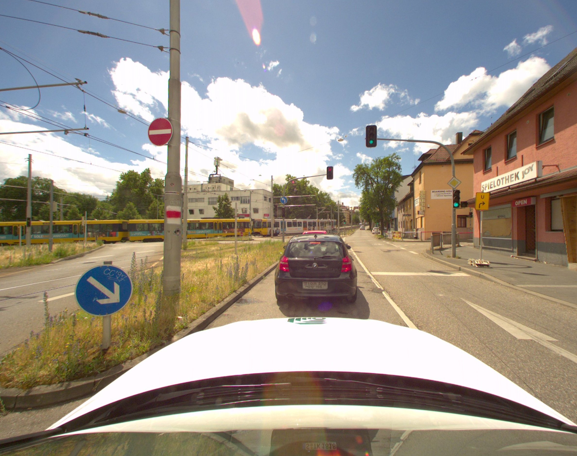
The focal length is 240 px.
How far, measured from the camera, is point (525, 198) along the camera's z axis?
375 inches

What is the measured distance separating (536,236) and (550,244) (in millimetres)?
771

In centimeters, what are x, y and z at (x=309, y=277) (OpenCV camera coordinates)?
(40, 93, 442)

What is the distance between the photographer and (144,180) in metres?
73.8

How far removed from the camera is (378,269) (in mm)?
8594

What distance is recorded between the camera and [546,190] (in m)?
8.36

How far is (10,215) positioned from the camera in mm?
70596

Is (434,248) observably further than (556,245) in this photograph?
Yes

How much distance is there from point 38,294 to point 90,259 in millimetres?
8478

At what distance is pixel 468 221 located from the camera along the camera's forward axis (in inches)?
954

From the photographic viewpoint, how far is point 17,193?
68.1 meters

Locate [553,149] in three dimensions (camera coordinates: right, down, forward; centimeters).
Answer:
(1013, -295, 835)

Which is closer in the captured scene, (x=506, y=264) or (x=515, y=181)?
(x=506, y=264)

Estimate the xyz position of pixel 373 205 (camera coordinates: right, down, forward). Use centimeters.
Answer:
(1373, -355, 3689)

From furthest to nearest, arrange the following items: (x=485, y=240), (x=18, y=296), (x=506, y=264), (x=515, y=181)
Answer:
(x=485, y=240)
(x=515, y=181)
(x=506, y=264)
(x=18, y=296)

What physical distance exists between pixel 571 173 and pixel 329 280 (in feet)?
28.7

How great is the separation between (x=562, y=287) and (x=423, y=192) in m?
22.1

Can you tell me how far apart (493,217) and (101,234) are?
146 ft

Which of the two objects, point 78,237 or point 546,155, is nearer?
point 546,155

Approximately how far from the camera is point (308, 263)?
448cm

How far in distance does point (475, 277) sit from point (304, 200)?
218 feet

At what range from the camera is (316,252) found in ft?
15.6

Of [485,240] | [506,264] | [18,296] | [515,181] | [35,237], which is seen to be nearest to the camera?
[18,296]
